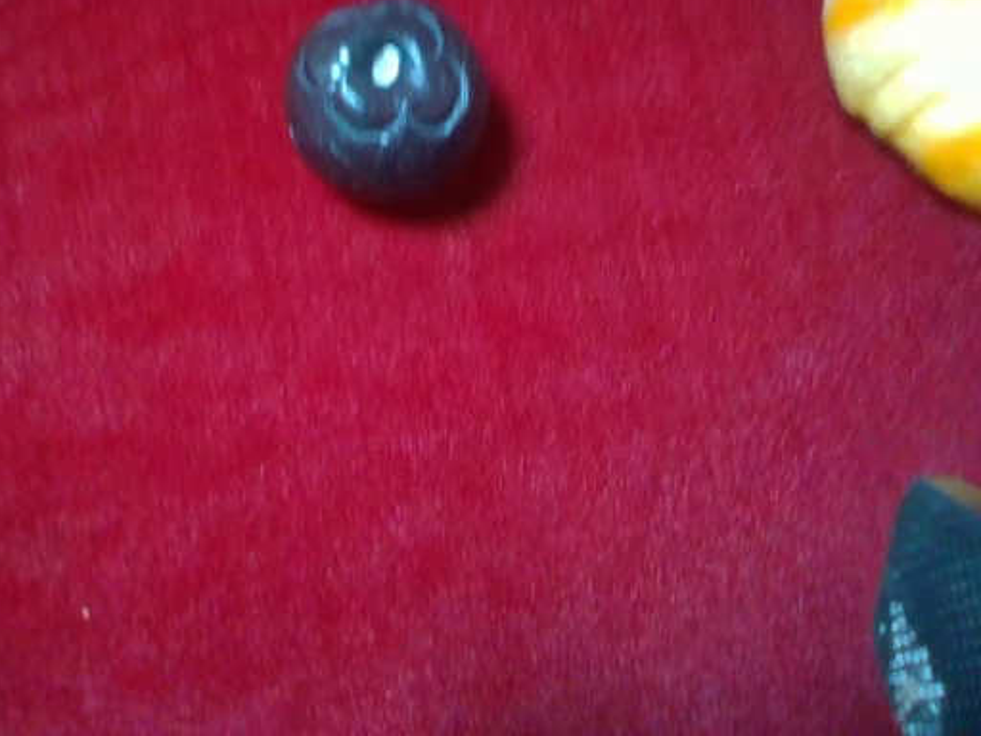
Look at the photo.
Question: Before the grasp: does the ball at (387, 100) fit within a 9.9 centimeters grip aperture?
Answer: Yes

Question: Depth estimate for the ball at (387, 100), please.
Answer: 31.6 centimeters

